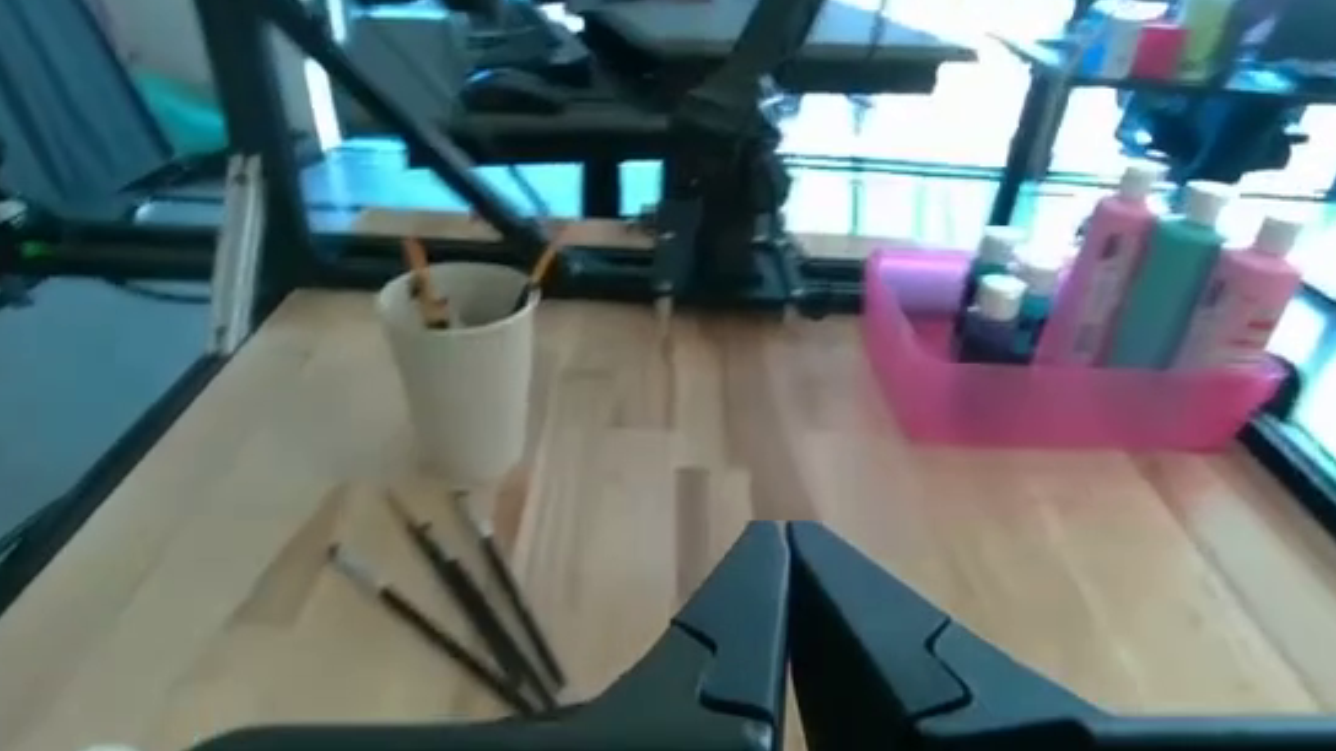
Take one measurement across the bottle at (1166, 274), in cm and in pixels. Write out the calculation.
True span ≈ 4.2 cm
Edge pixels: (1141, 264), (1202, 290)
Span in the image = √((1202 − 1141)² + (290 − 264)²) = 66 px
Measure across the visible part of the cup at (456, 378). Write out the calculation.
True span ≈ 13.0 cm
Edge pixels: (456, 263), (456, 487)
Span in the image = 487 − 263 = 224 px
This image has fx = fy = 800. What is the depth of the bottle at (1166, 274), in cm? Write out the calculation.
Depth = focal length × true span / span in the image = 800 × 4.2 / 66 = 50.9 cm
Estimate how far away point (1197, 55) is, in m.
2.029
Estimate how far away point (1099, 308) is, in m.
0.585
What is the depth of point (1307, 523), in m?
0.497
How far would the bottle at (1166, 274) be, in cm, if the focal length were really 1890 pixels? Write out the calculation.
Depth = focal length × true span / span in the image = 1890 × 4.2 / 66 = 120.3 cm
